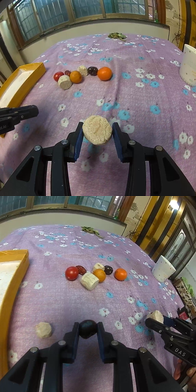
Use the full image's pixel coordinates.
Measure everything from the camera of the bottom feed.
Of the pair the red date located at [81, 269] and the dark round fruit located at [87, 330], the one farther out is the red date.
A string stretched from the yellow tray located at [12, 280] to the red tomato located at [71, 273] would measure 11.9 cm.
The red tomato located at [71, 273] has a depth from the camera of 18.4 cm.
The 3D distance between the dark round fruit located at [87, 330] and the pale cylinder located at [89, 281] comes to 10.0 cm.
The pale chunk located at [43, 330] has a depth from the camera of 10.7 cm.
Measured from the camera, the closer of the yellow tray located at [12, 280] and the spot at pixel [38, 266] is the yellow tray located at [12, 280].
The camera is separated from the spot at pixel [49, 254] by 22.6 cm.
